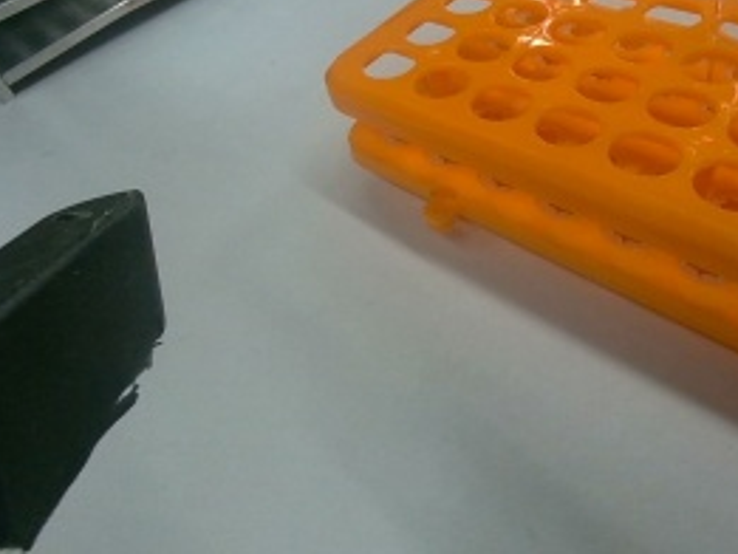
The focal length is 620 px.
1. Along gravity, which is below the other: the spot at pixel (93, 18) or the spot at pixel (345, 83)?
Of the spot at pixel (93, 18) and the spot at pixel (345, 83), the spot at pixel (93, 18) is lower.
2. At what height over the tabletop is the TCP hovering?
The fingertips are 0.076 m off the tabletop.
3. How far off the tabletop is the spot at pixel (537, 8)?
The spot at pixel (537, 8) is 0.048 m above the tabletop.
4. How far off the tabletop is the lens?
The camera is 0.163 m above the tabletop.
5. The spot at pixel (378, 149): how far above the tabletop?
Relative to the tabletop, the height of the spot at pixel (378, 149) is 0.025 m.
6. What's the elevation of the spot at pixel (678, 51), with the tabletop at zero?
The spot at pixel (678, 51) is 0.049 m above the tabletop.
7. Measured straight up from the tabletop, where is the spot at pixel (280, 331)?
Measured up from the tabletop, the spot at pixel (280, 331) is at 0.000 m.
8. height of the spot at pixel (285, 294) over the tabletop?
The spot at pixel (285, 294) is 0.000 m above the tabletop.
